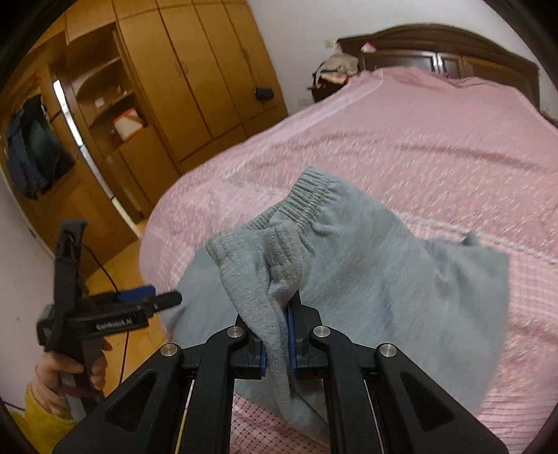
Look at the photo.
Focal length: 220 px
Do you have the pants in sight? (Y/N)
Y
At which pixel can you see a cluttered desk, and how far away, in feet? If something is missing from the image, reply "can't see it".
can't see it
